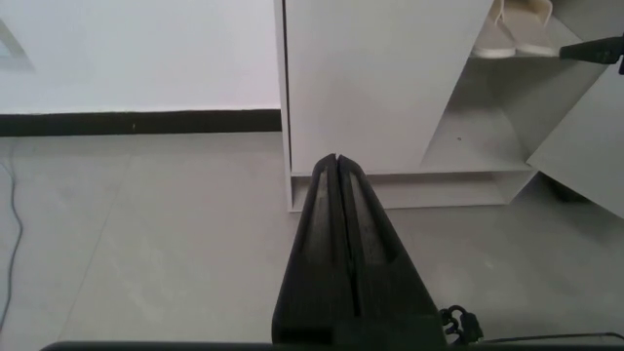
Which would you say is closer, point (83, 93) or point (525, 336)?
point (525, 336)

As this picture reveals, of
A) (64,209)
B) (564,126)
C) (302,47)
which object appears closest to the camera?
(302,47)

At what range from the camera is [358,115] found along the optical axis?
0.463 m

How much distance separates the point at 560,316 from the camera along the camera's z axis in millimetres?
573

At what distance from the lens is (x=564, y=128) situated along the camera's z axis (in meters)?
0.502

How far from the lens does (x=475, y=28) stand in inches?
14.46

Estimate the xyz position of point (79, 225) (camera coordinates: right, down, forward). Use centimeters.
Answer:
(-46.4, 9.5, 64.1)

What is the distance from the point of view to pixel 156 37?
607 mm

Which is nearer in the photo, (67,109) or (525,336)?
(525,336)

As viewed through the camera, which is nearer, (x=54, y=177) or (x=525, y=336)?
(x=525, y=336)

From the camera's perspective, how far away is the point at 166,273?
0.592 m

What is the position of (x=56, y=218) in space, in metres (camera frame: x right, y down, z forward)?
(-0.517, 0.082, 0.648)

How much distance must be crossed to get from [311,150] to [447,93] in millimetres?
216

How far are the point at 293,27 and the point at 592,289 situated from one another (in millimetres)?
729

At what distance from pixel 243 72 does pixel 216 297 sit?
45.3cm

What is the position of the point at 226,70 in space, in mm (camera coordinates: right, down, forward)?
(-172, -228, 669)

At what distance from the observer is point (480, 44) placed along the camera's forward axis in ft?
1.433

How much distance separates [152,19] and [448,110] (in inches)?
23.71

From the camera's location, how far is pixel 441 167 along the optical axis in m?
0.582

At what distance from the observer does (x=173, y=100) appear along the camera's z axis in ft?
2.350

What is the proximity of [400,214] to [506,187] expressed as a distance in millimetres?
237

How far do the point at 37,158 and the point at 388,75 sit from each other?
79.2 cm

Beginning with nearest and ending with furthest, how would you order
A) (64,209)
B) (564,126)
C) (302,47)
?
(302,47) → (564,126) → (64,209)
